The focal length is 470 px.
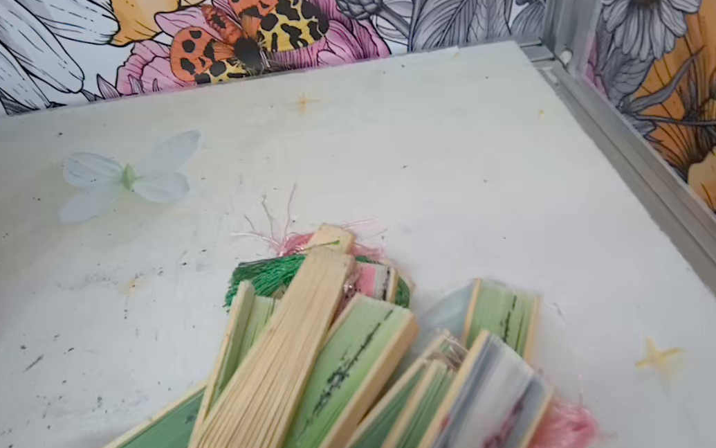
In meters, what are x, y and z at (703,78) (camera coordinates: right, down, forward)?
(0.249, -0.097, 0.328)

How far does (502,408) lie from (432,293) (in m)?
0.09

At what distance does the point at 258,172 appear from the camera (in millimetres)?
332

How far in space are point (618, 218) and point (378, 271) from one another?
146 mm

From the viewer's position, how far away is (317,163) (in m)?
0.33

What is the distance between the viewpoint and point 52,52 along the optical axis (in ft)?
1.46

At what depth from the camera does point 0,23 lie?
0.42 m

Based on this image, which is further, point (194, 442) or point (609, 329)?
point (609, 329)

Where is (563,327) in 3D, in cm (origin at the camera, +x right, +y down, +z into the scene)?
(10.0, 4.7, 21.9)

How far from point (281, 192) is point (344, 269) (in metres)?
0.12

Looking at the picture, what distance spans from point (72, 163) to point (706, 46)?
470 millimetres

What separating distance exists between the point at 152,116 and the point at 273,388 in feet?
0.98

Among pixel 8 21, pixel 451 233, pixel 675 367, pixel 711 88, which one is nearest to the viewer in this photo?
pixel 675 367

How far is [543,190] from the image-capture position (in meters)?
0.28

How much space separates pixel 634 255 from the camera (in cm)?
24.2

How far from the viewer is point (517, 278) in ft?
0.79

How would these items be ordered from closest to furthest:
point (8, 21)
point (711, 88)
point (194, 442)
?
point (194, 442) < point (711, 88) < point (8, 21)

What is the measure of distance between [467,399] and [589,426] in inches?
1.79

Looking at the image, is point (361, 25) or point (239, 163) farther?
point (361, 25)

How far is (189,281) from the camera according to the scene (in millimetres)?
269

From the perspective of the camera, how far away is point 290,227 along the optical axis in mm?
289

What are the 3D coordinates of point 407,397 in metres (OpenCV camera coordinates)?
(0.018, 0.060, 0.168)

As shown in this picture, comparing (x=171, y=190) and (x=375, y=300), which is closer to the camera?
(x=375, y=300)
